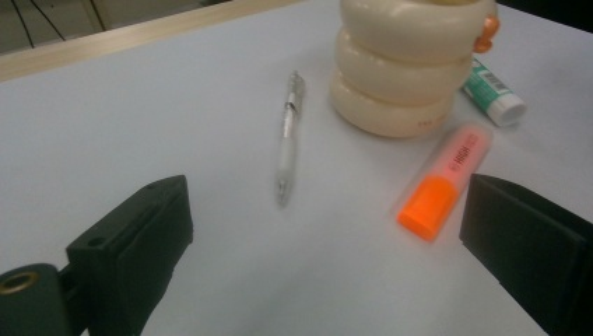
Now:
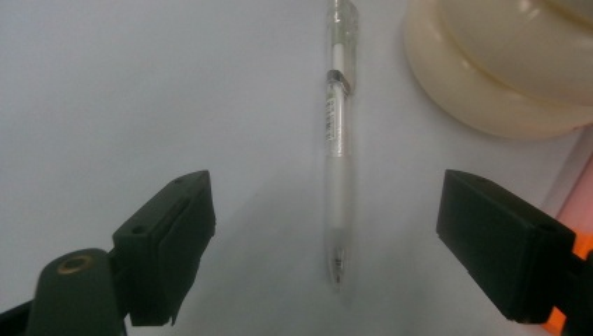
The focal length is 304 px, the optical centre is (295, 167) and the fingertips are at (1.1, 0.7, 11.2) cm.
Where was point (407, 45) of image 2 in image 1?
[332, 99]
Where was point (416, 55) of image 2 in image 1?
[338, 102]
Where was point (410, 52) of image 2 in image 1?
[335, 102]
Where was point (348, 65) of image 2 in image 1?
[297, 102]
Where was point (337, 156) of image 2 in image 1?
[286, 137]
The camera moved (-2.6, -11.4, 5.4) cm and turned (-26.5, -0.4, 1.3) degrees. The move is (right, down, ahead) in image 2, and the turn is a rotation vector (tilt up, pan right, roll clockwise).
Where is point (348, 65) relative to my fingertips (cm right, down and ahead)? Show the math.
Match in image 1: (297, 102)
Lens distortion: small
With the camera's turn undone = (297, 102) rotated by (26.5, 0.4, -1.3) degrees = (296, -75)
Parallax in y = -75 − 65 = -140 px
Pixels from centre = -75 − 167 = -242 px
Depth = (focal length × move down − pixels from centre × move ahead) / parallax = (304 × (-11.4) − (-242) × 5.4) / (-140) = (-3465.6 − (-1306.8)) / (-140) = -2158.8 / (-140) = 15.4 cm
Right of the camera = (x − centre x) × depth / focal length = (348 − 295) × 15.4 / 304 = 2.7 cm
Down from the camera = (y − centre y) × depth / focal length = (65 − 167) × 15.4 / 304 = -5.2 cm
From the fingertips = (right, down, depth) − fingertips = (2.7, -5.2, 15.4) − (1.1, 0.7, 11.2) = (1.6, -5.9, 4.2) cm
Between the fingers? no
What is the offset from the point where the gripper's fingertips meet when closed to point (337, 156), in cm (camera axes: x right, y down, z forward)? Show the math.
Match in image 1: (286, 137)
Lens distortion: small
With the camera's turn undone = (286, 137) rotated by (26.5, 0.4, -1.3) degrees = (284, -24)
Parallax in y = -24 − 156 = -180 px
Pixels from centre = -24 − 167 = -191 px
Depth = (focal length × move down − pixels from centre × move ahead) / parallax = (304 × (-11.4) − (-191) × 5.4) / (-180) = (-3465.6 − (-1031.4)) / (-180) = -2434.2 / (-180) = 13.5 cm
Right of the camera = (x − centre x) × depth / focal length = (337 − 295) × 13.5 / 304 = 1.9 cm
Down from the camera = (y − centre y) × depth / focal length = (156 − 167) × 13.5 / 304 = -0.5 cm
From the fingertips = (right, down, depth) − fingertips = (1.9, -0.5, 13.5) − (1.1, 0.7, 11.2) = (0.8, -1.2, 2.3) cm
Between the fingers? no
